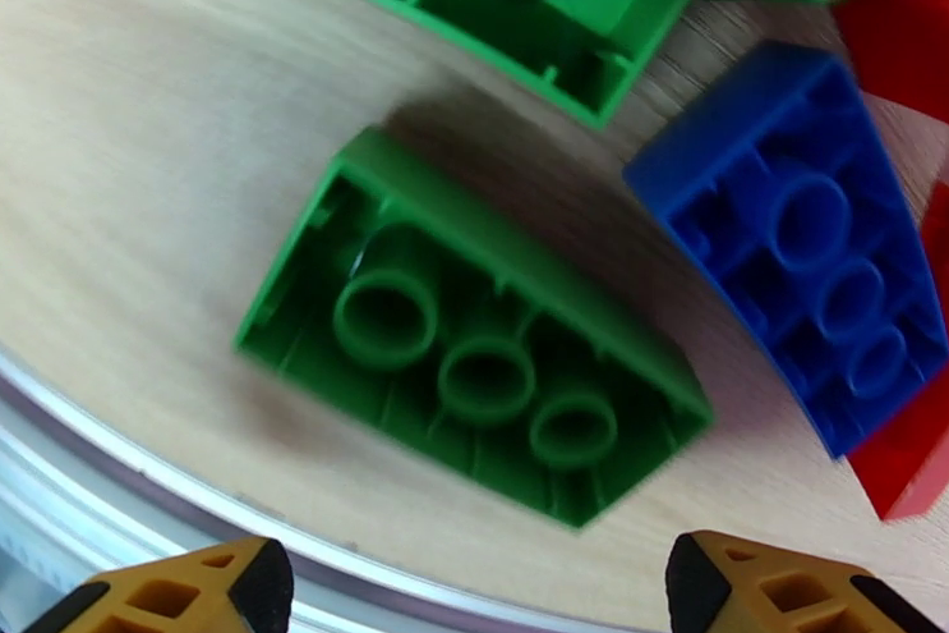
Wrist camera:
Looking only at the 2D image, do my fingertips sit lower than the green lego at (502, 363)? Yes
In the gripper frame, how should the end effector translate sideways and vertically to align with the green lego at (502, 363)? 0.002 m to the right, 0.042 m up
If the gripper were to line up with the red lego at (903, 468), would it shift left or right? Right
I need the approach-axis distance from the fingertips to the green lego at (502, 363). Approx. 0.006 m
